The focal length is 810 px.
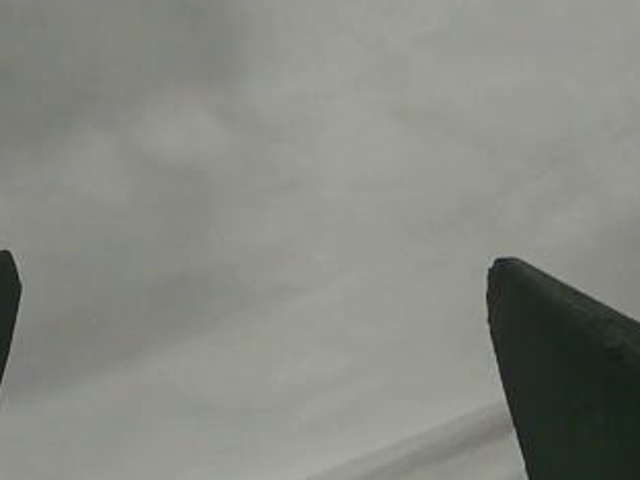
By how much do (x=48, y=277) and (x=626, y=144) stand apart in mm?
194

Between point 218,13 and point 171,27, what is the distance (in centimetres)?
1.2

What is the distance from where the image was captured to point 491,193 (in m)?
0.255

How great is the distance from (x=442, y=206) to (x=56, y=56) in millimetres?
126

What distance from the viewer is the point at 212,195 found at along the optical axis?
0.668 feet

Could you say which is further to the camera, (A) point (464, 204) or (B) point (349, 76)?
(A) point (464, 204)

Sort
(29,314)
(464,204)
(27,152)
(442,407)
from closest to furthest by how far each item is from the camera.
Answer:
(27,152) → (29,314) → (464,204) → (442,407)

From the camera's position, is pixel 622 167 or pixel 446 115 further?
pixel 622 167

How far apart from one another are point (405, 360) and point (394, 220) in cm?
5.7

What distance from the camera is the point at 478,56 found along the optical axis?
226mm

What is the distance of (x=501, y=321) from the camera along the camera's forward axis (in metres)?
0.148

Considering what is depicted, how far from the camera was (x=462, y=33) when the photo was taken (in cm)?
21.9

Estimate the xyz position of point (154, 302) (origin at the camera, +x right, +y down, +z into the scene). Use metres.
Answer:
(-0.044, 0.016, 0.211)

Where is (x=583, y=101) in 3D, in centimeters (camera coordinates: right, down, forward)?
(8.2, -4.4, 25.6)

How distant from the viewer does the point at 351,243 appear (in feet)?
0.774

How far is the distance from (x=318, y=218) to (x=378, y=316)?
1.87 inches

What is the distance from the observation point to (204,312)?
0.221 metres

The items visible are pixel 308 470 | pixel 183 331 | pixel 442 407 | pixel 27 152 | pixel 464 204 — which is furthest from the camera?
pixel 442 407

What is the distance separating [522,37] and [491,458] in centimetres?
17.3

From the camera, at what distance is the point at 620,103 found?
26.6cm

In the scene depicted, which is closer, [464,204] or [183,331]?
[183,331]

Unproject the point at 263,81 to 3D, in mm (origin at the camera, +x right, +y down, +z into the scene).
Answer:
(-14, -39, 195)

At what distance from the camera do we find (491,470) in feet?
1.094
